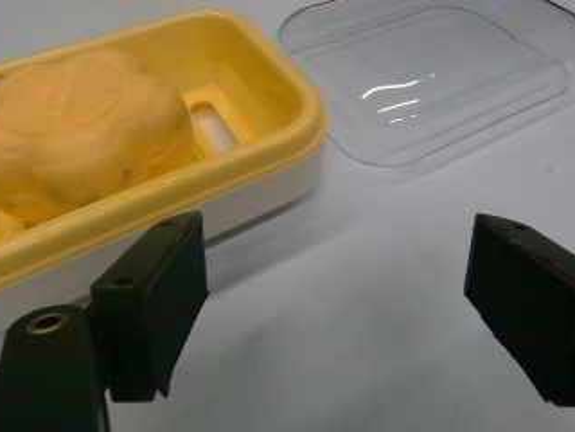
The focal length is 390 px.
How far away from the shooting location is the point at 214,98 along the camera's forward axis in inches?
6.72

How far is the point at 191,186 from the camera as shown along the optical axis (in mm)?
109

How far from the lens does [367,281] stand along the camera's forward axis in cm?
12.7

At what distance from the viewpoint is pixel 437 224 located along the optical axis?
5.47 inches

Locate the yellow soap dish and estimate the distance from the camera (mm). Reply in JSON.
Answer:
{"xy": [272, 193], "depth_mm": 126}

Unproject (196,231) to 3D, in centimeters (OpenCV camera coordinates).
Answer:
(-2.3, 0.4, 10.0)

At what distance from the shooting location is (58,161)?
0.103 meters

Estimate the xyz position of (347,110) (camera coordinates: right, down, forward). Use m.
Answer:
(0.027, -0.048, 0.177)

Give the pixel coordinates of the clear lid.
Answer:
(433,76)

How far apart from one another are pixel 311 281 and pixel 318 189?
3.9 centimetres

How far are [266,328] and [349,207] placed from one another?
0.177ft

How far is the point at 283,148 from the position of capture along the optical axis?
0.116 meters

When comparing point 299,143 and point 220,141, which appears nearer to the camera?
point 299,143

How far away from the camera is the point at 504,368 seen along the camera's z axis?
0.109 m

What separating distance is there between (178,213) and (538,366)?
0.301 ft

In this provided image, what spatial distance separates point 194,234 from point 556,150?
0.500ft

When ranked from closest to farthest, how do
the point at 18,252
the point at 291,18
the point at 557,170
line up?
the point at 18,252, the point at 557,170, the point at 291,18

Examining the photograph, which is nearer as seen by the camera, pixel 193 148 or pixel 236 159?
pixel 236 159

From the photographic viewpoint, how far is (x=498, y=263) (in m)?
0.083
